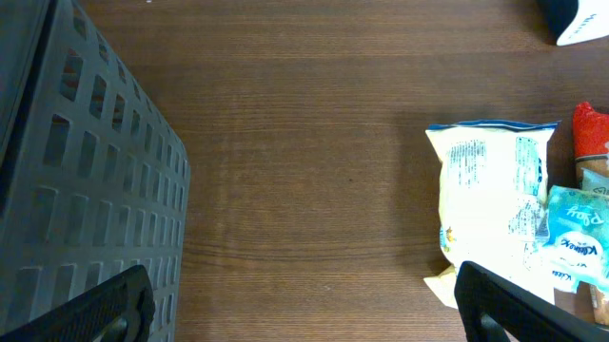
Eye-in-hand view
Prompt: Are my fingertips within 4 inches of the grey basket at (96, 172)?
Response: No.

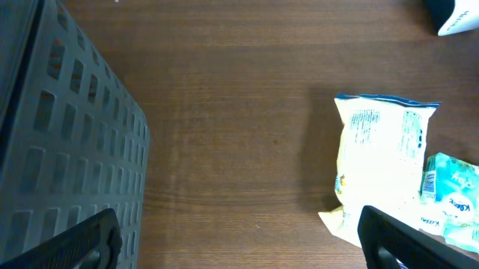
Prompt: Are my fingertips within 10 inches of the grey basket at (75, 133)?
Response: Yes.

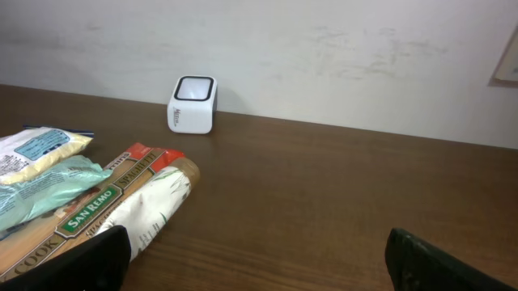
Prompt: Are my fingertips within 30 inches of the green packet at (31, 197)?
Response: Yes.

